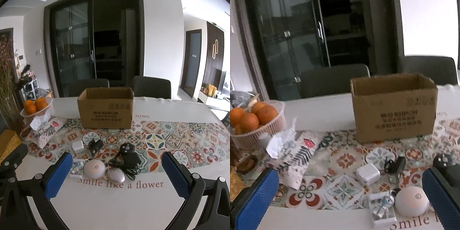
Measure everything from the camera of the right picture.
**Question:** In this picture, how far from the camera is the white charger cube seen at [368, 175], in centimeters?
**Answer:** 37.2 cm, roughly.

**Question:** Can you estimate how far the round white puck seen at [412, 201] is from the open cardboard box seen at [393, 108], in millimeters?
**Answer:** Straight line: 237 mm.

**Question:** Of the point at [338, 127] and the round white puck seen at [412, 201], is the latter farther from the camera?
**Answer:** no

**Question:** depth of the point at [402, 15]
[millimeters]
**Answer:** It's 1320 mm away.

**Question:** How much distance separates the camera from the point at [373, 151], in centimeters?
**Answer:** Roughly 47.4 cm.

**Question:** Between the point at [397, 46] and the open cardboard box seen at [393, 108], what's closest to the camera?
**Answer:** The open cardboard box seen at [393, 108] is in front.

